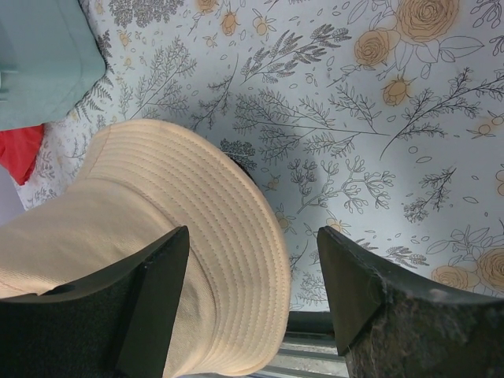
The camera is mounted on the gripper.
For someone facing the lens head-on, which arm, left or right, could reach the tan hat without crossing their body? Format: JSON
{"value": "right"}
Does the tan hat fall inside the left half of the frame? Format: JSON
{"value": "yes"}
